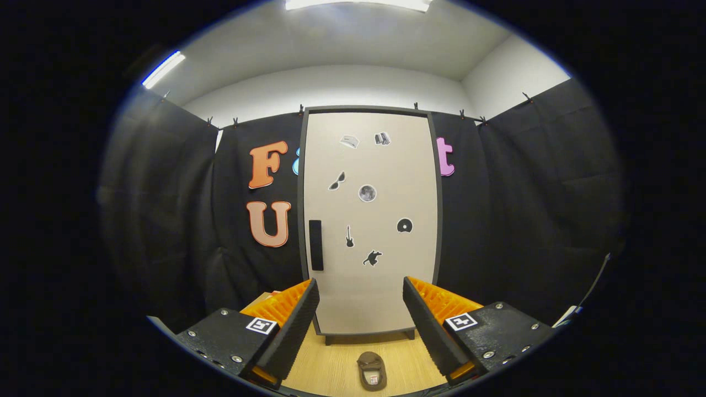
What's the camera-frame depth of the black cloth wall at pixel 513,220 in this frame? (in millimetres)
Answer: Approx. 744mm.
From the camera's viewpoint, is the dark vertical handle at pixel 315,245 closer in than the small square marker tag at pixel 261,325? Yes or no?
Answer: No.
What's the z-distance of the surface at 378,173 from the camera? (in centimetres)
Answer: Approx. 42.9cm.
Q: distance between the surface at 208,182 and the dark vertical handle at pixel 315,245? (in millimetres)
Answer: Approx. 1099mm.
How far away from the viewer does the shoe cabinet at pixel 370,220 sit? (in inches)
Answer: Approx. 16.7in.
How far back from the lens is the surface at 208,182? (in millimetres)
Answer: Approx. 913mm.
